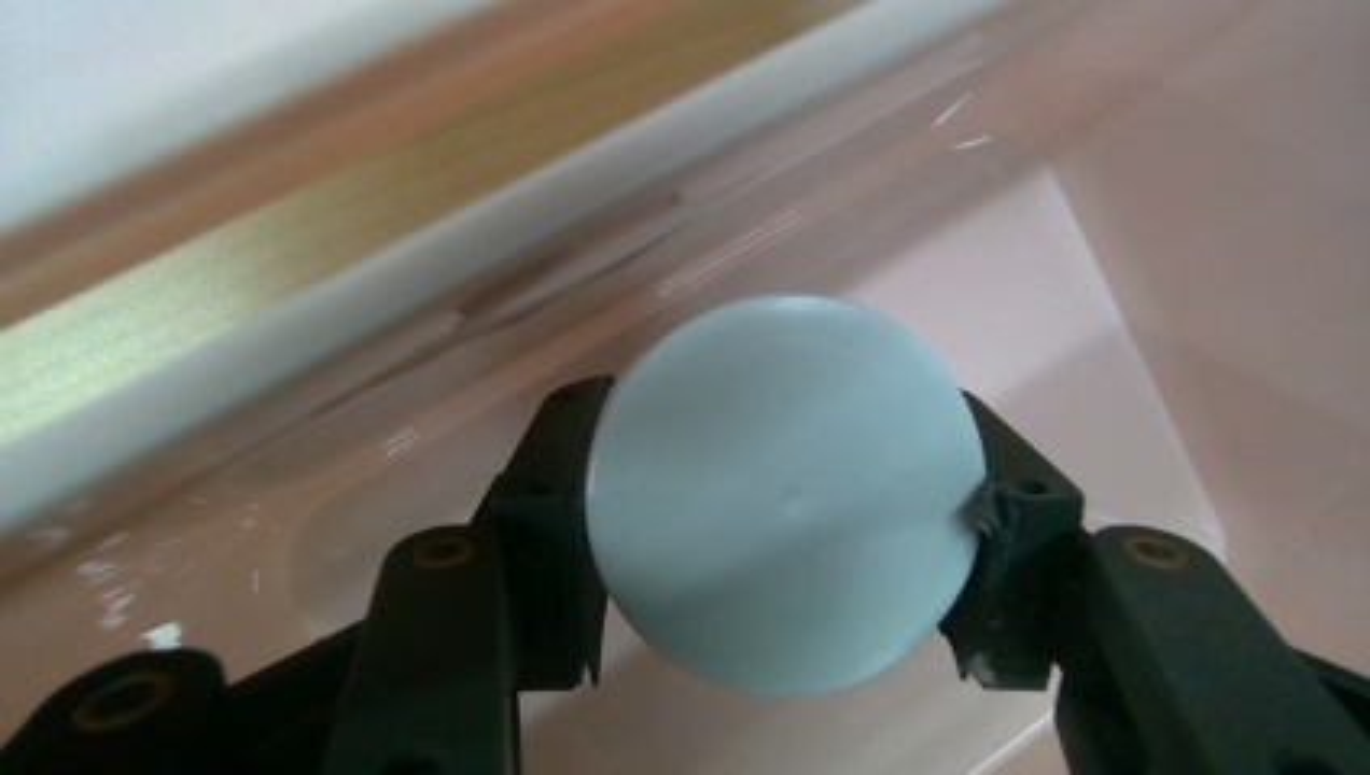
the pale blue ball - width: 0.043 m
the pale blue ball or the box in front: the pale blue ball
